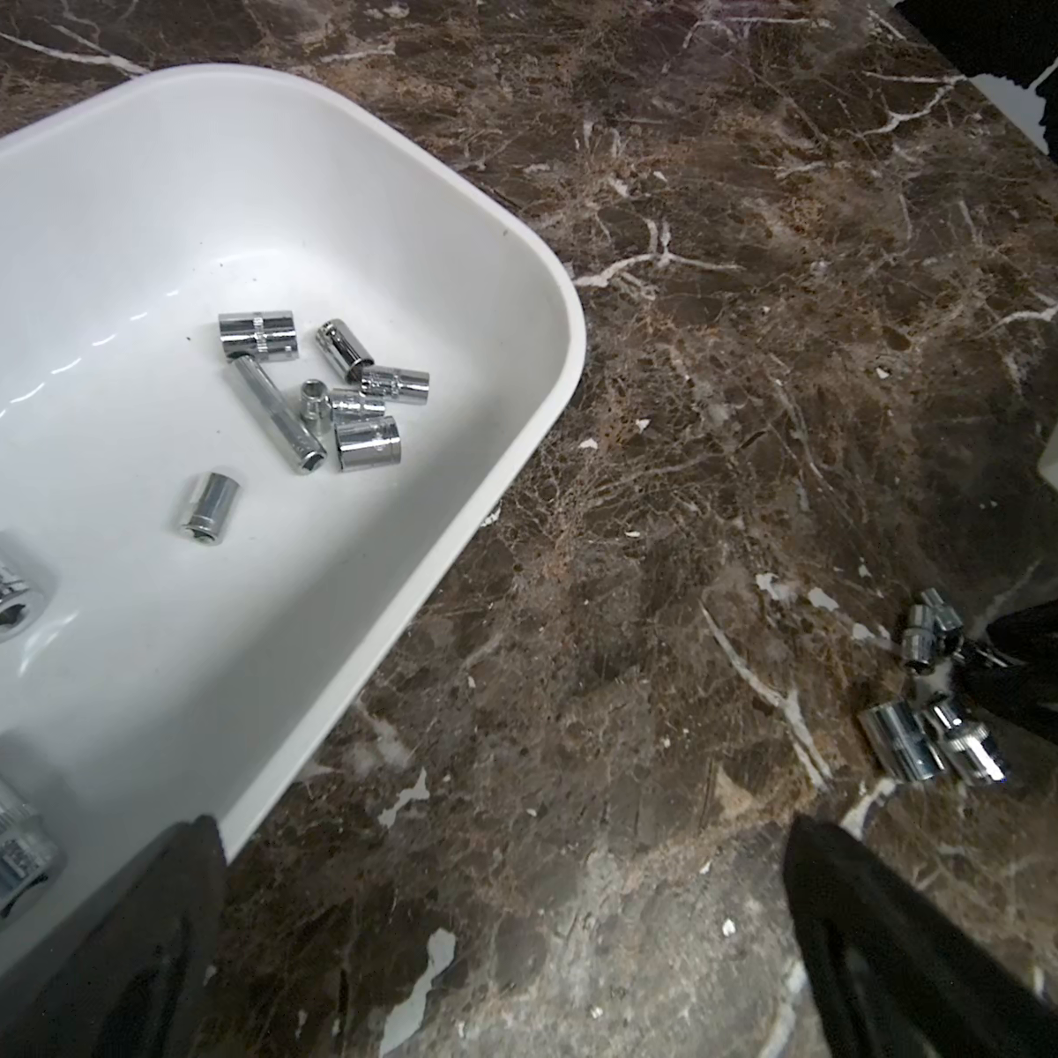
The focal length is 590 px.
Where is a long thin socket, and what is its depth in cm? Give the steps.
Pixel: (307, 450)
Endpoints: (246, 356), (316, 467)
Size in the image = √((316 − 246)² + (467 − 356)²) = 131 px
Actual size ≈ 4.7 cm
Depth = focal length × actual size ÷ size in the image = 590 × 4.7 ÷ 131 = 21.2 cm
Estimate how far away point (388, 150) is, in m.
0.195
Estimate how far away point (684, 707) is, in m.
0.210
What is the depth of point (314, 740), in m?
0.119
